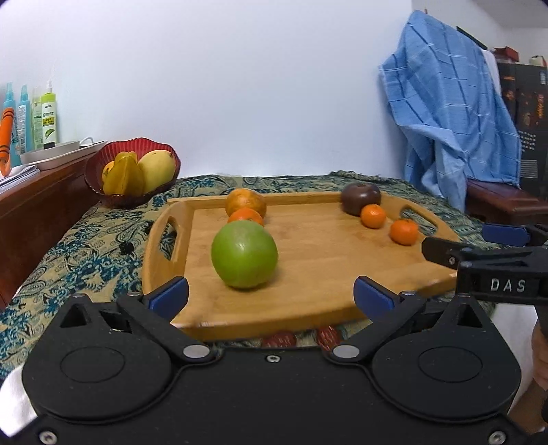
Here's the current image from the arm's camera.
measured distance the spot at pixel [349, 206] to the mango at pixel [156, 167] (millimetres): 360
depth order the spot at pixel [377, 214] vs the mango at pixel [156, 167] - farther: mango at pixel [156, 167]
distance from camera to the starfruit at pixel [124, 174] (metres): 0.402
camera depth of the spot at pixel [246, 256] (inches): 7.9
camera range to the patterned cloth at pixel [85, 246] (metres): 0.300
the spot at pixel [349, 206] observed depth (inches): 14.9
